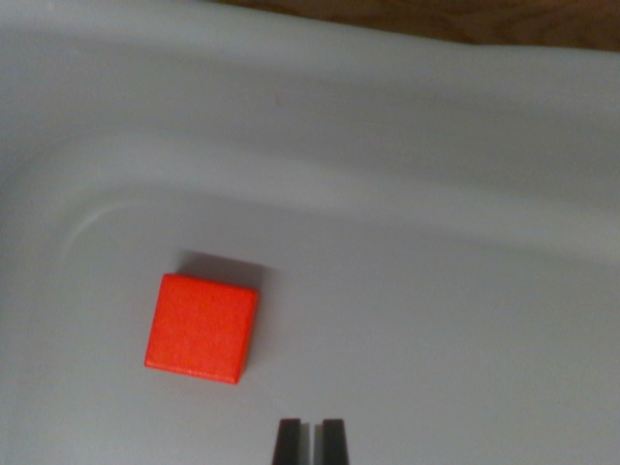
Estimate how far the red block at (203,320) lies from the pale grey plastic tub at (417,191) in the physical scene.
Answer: Approximately 120 millimeters.
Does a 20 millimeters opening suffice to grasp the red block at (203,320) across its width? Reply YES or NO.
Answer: NO.
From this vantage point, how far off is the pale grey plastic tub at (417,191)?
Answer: Approximately 292 millimeters.
